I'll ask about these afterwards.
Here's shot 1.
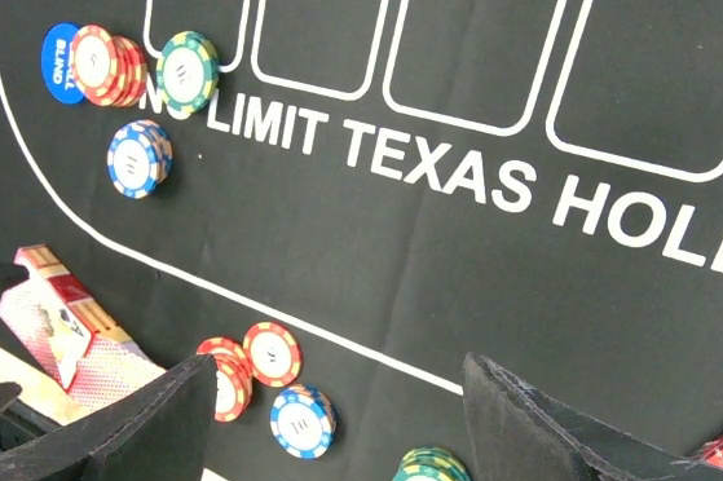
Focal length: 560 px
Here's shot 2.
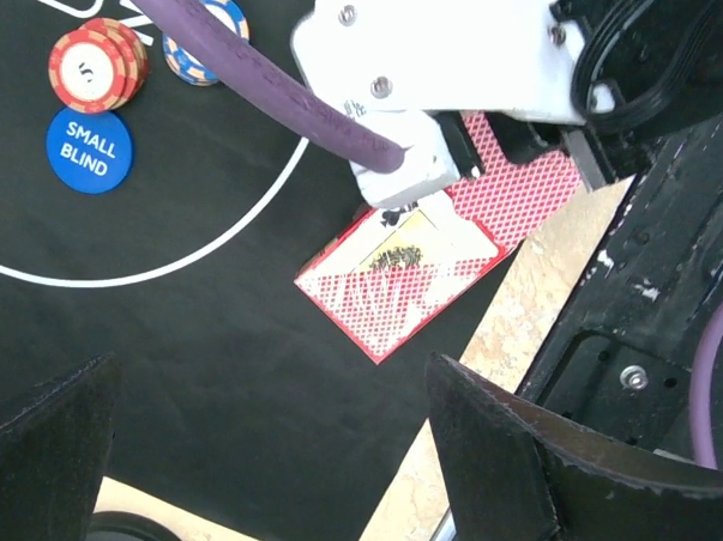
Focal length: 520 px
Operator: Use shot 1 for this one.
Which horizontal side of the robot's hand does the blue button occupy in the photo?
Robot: left
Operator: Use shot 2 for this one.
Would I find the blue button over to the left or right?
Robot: left
